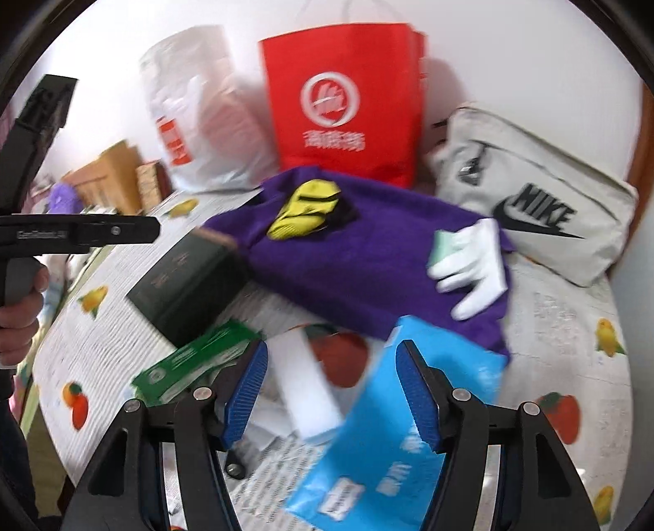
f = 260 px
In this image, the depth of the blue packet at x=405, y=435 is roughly 0.115 m.
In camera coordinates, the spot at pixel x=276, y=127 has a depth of 0.386 m.
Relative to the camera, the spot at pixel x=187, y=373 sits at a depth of 0.176 m.
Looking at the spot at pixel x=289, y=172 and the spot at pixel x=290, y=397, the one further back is the spot at pixel x=289, y=172.
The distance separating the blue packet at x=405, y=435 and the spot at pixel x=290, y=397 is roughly 0.076 m.
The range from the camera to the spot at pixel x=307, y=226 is 0.306 m.
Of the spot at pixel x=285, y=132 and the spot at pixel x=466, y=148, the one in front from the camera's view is the spot at pixel x=466, y=148.
